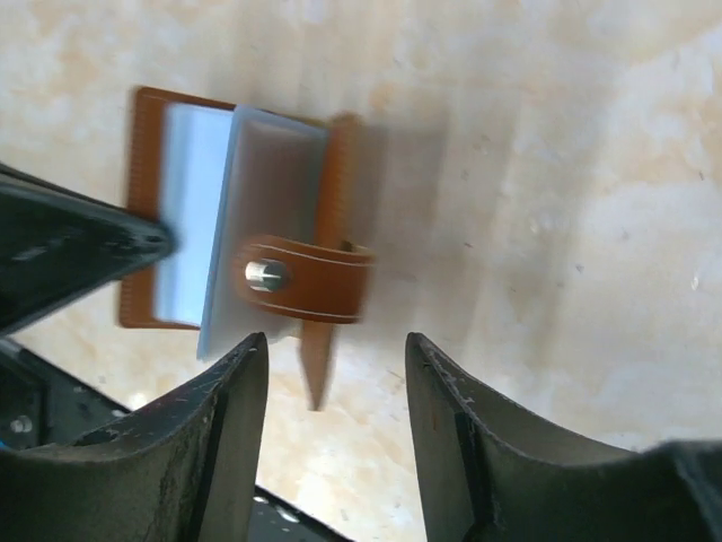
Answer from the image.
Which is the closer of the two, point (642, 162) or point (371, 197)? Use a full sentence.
Of point (642, 162) and point (371, 197), nearest the camera position is point (642, 162).
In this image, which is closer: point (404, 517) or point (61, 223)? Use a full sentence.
Of point (404, 517) and point (61, 223), the shallower in depth is point (61, 223).
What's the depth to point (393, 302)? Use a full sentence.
Looking through the camera, point (393, 302) is about 216 millimeters away.
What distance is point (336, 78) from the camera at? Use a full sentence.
Point (336, 78) has a depth from the camera of 217 millimeters.
